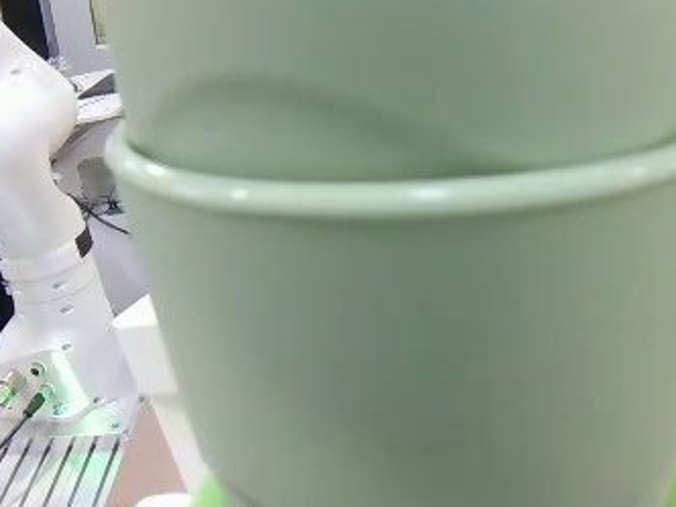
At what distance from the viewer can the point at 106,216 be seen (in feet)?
8.280

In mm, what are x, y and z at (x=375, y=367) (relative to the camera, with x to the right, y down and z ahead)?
(3, 10, 62)

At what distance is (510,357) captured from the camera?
2.39 inches

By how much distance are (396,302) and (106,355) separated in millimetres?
868

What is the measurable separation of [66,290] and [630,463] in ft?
2.689

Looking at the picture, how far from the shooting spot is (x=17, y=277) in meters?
0.797

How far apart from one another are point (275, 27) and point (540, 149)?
23 millimetres

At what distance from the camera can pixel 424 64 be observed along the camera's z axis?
52 millimetres

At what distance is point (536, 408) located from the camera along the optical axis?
2.53 inches

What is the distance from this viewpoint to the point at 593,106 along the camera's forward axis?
0.178 ft

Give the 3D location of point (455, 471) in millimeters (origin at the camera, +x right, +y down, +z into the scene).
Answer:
(11, 21, 68)

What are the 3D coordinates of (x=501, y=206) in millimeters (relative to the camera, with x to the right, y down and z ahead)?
(12, -3, 54)

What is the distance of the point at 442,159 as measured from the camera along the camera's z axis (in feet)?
0.181

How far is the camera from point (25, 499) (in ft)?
2.383

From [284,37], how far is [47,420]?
0.883 meters

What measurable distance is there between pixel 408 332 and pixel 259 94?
0.075 ft

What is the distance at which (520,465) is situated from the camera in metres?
0.068
